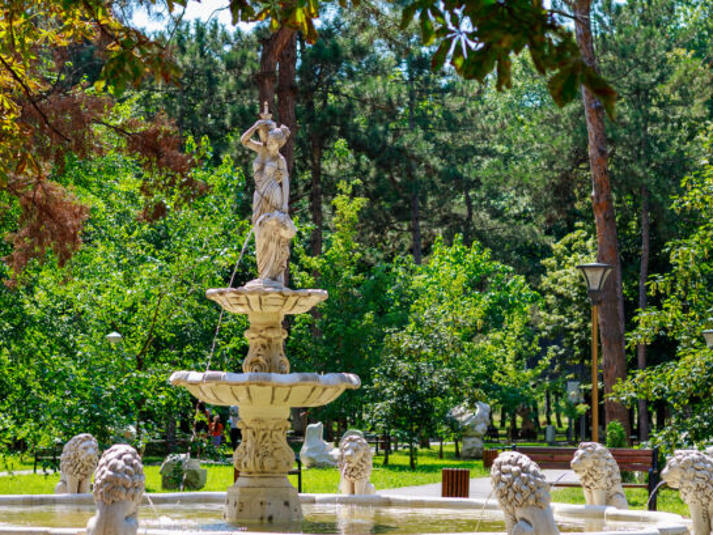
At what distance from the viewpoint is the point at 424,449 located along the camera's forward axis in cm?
4055

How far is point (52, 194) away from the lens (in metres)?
20.4

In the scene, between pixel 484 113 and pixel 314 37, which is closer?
pixel 314 37

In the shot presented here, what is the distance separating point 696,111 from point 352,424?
1673 centimetres

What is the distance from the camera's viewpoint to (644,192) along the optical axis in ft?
138

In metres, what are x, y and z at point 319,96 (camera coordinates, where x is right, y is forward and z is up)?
(-1.14, 38.61, 5.28)

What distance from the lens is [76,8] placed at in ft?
31.3

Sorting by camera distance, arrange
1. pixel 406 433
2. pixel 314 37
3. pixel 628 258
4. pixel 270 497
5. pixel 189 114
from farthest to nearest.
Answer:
pixel 628 258, pixel 189 114, pixel 406 433, pixel 270 497, pixel 314 37

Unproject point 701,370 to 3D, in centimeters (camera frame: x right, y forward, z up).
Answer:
(603, 2210, -182)

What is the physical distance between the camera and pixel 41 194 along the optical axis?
19969 millimetres

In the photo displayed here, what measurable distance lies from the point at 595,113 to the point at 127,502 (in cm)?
1891

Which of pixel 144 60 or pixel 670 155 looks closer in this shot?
pixel 144 60

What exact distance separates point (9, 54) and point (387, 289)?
26.6 meters

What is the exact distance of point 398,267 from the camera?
127 feet

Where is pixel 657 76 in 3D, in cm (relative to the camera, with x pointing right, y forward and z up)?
(993, 4215, 630)

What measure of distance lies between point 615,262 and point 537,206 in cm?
2000

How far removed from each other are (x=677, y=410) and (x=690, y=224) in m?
18.4

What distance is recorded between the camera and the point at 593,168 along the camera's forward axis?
24.9 metres

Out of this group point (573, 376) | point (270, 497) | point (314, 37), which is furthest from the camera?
point (573, 376)

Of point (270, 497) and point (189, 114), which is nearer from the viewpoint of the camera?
point (270, 497)

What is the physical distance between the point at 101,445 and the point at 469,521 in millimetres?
12110

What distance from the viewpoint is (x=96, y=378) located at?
76.7ft

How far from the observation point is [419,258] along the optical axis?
151ft
